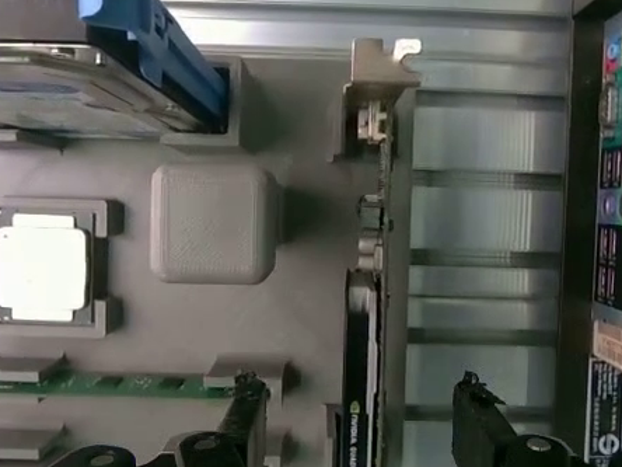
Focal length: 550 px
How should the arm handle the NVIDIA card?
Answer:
Grip it gently by its edges and lift it straight up, keeping pressure off the exposed components.
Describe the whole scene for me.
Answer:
A gripper is positioned over a grey fixture board holding computer parts, including a hard drive in a blue bracket, a CPU, a green circuit stick and an upright NVIDIA card. A plain grey rounded block sits among them. To the right are metal rails and the edge of what looks like a motherboard.
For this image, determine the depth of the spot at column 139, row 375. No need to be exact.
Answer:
27 cm.
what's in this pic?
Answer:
A wrist-camera view of computer components held in a grey fixture, with dark gripper fingers at the bottom edge.
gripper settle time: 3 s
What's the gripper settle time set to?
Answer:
The gripper settle time is 3 s.
